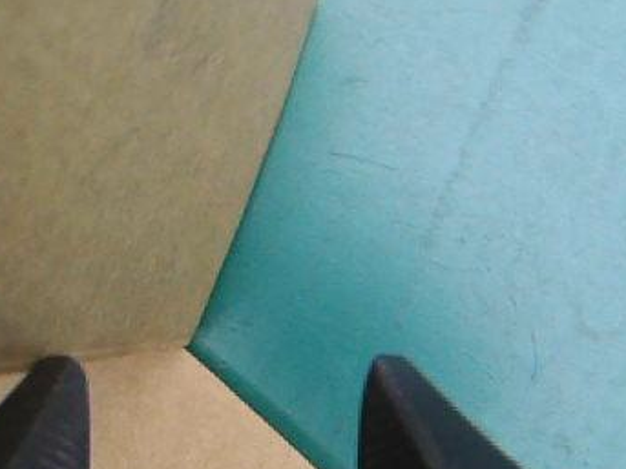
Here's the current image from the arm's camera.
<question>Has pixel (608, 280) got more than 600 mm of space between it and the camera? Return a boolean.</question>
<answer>false</answer>
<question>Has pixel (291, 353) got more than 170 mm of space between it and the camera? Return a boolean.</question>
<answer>true</answer>
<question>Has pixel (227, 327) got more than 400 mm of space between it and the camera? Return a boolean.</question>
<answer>false</answer>
